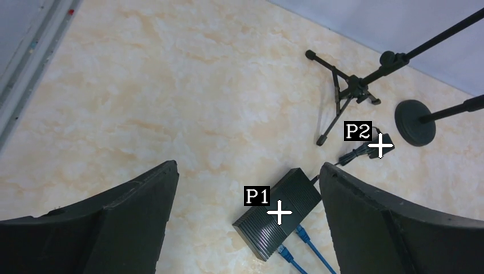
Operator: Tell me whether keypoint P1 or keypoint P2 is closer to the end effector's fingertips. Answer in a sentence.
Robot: Of keypoint P2 and keypoint P1, the fingertips are closer to keypoint P1.
